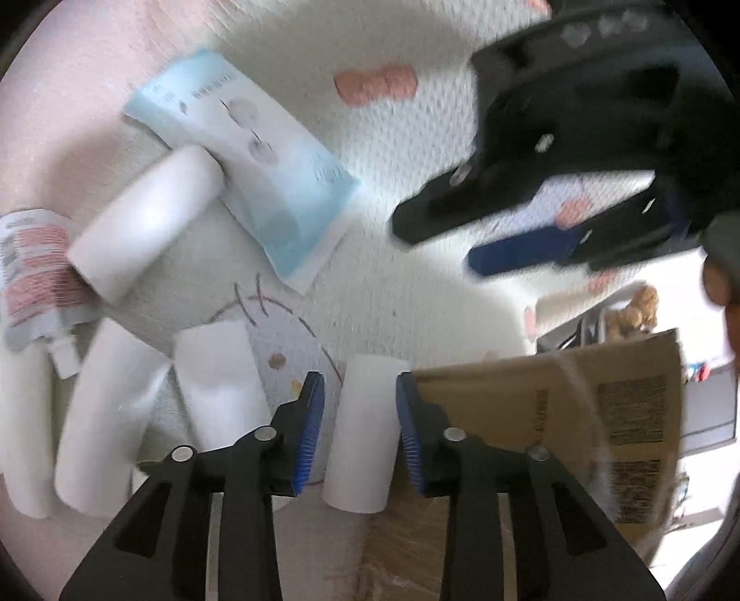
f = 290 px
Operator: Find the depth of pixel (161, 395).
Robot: 4.9 in
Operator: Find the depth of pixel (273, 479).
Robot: 2.4 in
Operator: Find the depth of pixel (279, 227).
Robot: 7.1 in
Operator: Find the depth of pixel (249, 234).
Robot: 7.0 in
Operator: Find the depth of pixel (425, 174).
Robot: 8.7 in
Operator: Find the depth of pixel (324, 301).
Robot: 8.3 in
